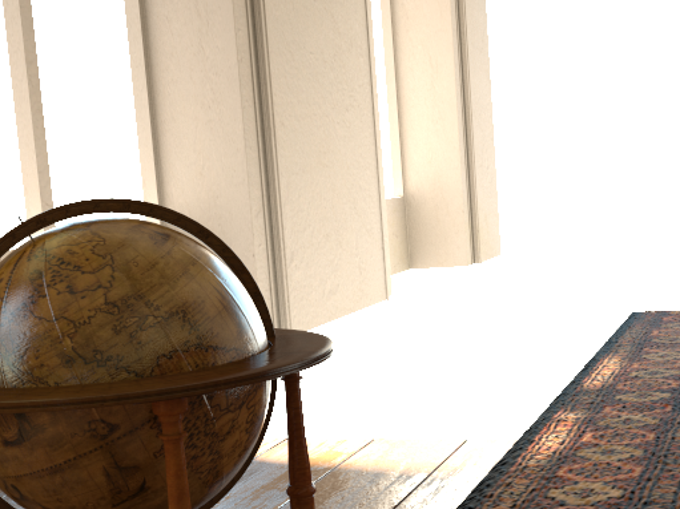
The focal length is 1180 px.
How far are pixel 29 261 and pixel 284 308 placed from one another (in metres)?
8.17

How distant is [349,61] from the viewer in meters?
13.3

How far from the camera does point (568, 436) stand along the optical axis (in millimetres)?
6144

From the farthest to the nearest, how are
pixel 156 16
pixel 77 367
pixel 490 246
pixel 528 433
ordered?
1. pixel 490 246
2. pixel 156 16
3. pixel 528 433
4. pixel 77 367

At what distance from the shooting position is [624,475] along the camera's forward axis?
532 centimetres

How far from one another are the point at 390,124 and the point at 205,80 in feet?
25.6

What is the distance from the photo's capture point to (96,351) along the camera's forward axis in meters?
2.93

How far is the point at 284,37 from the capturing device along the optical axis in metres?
11.6

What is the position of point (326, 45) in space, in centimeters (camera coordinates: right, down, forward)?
(-15, -220, 1269)

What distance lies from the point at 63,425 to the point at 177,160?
8.26 meters

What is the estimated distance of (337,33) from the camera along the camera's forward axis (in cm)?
1302

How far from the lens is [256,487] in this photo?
5.67 m

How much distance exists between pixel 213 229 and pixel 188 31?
1.82m

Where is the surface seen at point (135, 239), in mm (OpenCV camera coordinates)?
(-551, -40, 3153)

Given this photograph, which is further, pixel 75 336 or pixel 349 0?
pixel 349 0

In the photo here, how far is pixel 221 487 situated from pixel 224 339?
0.46 m

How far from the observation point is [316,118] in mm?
12271

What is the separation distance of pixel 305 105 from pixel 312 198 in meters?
0.93

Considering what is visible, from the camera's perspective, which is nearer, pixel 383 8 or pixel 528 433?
pixel 528 433

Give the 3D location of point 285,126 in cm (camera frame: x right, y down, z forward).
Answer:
(-53, -123, 1148)

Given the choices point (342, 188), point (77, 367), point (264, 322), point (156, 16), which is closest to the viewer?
point (77, 367)

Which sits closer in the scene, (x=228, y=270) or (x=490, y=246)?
(x=228, y=270)

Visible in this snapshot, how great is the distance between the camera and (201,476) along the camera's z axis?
122 inches
